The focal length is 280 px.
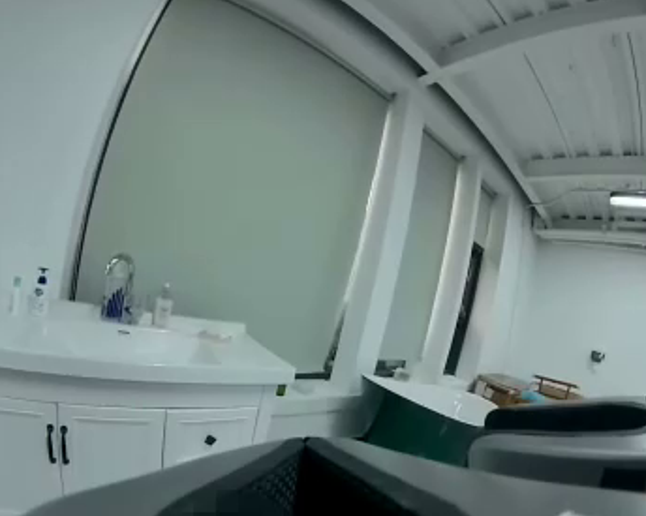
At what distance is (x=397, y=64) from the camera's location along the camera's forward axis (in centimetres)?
184.3

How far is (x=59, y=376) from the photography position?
46.6 centimetres

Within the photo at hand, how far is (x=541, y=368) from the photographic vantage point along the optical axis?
3.184 meters

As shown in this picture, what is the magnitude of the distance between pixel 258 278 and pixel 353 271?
2.256 feet

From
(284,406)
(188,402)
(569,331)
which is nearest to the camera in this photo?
(188,402)

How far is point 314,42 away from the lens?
161.9 centimetres

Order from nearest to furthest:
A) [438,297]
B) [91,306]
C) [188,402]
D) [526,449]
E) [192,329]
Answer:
1. [526,449]
2. [188,402]
3. [91,306]
4. [192,329]
5. [438,297]

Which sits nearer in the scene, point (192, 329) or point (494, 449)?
point (494, 449)

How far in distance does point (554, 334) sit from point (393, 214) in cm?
332.2

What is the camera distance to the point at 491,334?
2.911m

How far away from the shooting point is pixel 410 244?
2204 mm

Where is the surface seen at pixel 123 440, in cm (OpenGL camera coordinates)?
(-53.0, -46.3, -54.7)

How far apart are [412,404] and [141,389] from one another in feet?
3.958

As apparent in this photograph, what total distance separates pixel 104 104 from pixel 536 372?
16.174ft

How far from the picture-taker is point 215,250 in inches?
52.45

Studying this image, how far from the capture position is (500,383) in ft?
8.044

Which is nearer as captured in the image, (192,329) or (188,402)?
(188,402)

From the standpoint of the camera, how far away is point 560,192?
10.228 feet

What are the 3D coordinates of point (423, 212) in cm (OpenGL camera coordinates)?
(82.1, 38.2, -229.7)

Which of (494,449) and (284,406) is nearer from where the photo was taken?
(494,449)

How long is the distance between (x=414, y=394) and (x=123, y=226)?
1650 mm

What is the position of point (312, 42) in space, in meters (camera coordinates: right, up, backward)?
(-0.051, 1.364, -1.614)

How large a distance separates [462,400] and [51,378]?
2037 millimetres
